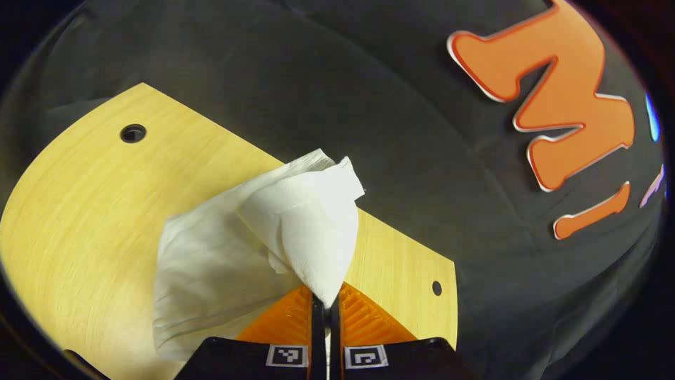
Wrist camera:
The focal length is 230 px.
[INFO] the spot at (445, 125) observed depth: 29cm.
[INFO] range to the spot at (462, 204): 42cm.
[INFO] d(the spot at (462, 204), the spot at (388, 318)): 41cm.
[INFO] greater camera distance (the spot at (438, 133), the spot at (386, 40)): The spot at (438, 133).
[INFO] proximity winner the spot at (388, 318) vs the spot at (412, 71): The spot at (388, 318).
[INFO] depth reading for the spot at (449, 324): 55cm.
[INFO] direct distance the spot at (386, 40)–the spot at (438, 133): 17cm.
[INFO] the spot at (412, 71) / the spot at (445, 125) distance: 10cm.
